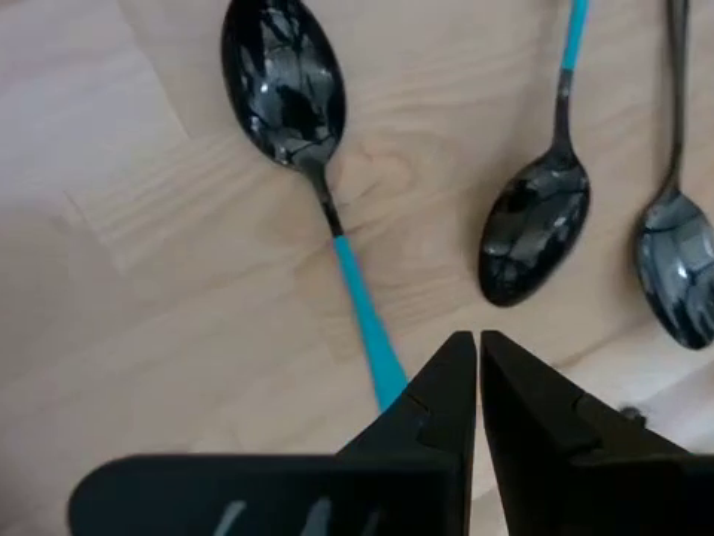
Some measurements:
Q1. Which lateral direction should the dark spoon at pixel x=679, y=259 be displaced in so that it is horizontally centred in the frame, the camera remaining stationary?
A1. left

Q2. Which way — left or right — should the gripper slide to avoid the blue-handled spoon at pixel x=314, y=179?
A2. right

